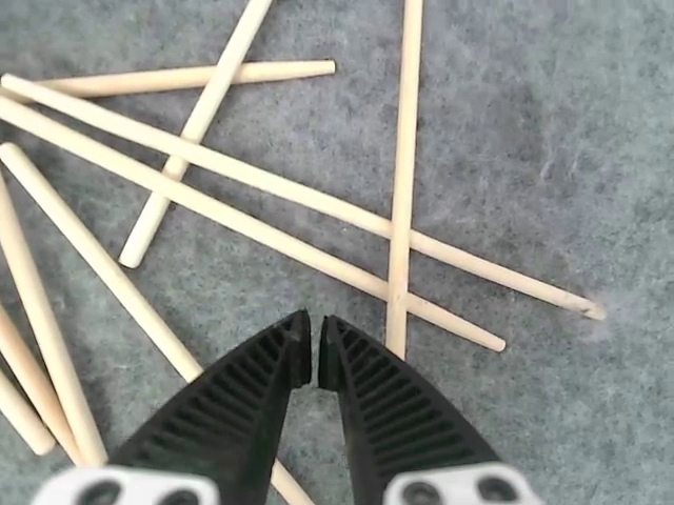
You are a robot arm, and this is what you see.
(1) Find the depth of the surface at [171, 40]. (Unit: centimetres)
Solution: Its depth is about 14.5 cm.
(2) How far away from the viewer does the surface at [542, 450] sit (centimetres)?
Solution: It's about 16.1 cm away.
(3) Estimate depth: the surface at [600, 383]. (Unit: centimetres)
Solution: It's roughly 16.6 cm from the lens.
